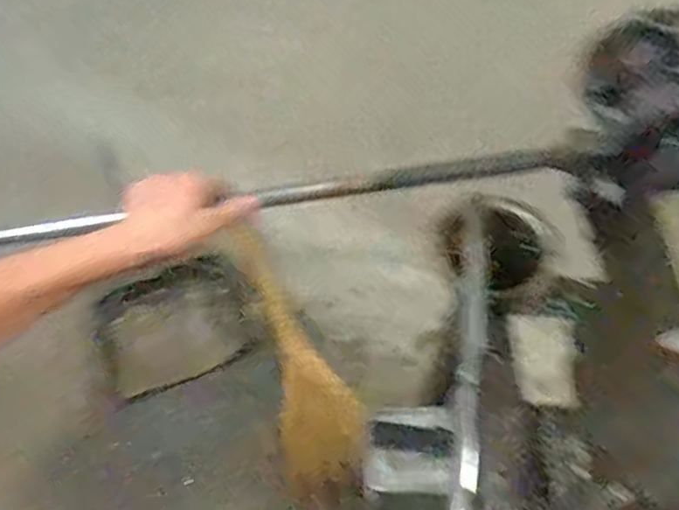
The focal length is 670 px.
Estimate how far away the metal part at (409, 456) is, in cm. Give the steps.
Opposite edges: (364, 459), (453, 458)
True span ≈ 9.3 cm
Apparent span = √((453 − 364)² + (459 − 458)²) = 89 px
Depth = focal length × true span ÷ apparent span = 670 × 9.3 ÷ 89 = 70.0 cm
